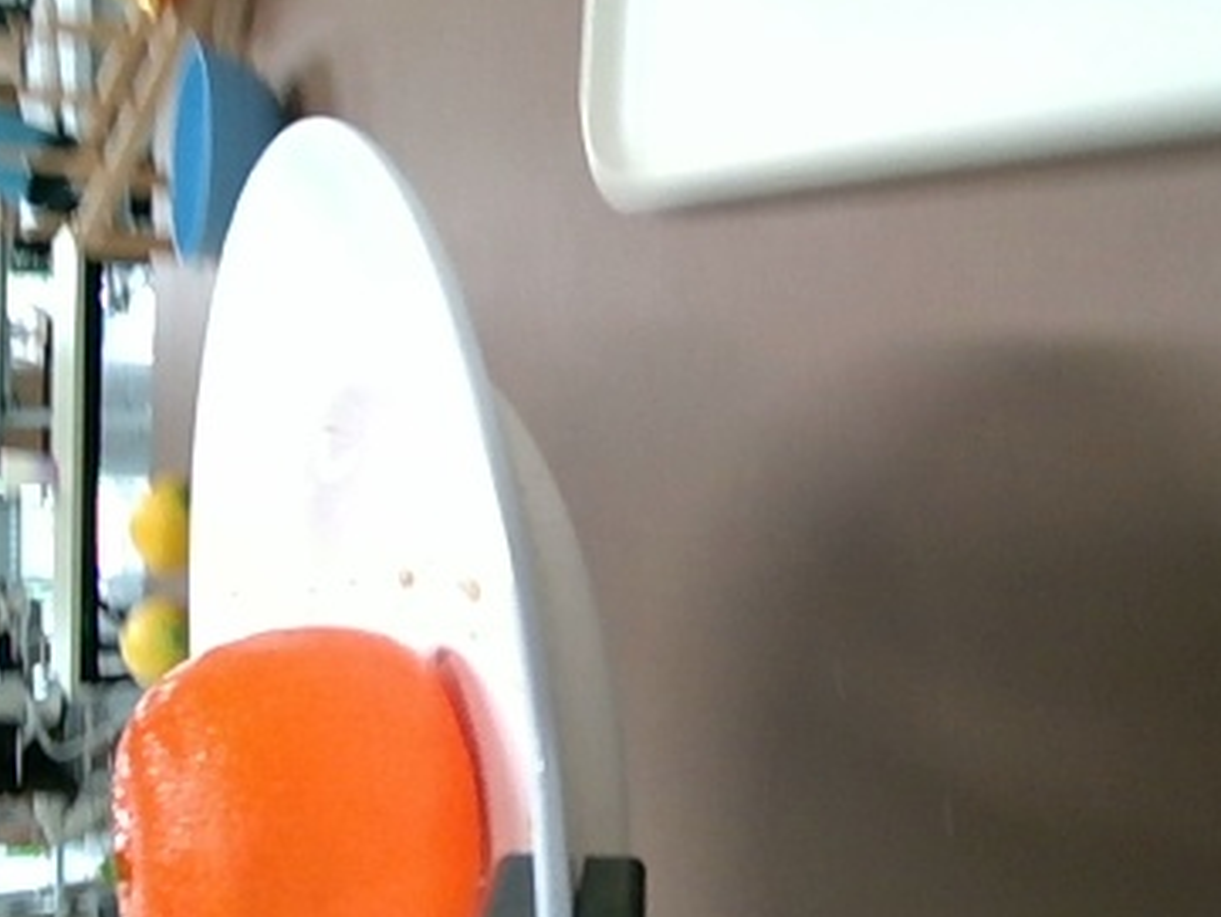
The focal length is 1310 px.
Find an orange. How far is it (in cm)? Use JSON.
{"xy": [299, 796], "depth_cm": 19.9}
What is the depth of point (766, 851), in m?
0.335
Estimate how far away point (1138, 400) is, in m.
0.232
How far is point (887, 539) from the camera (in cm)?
29.3
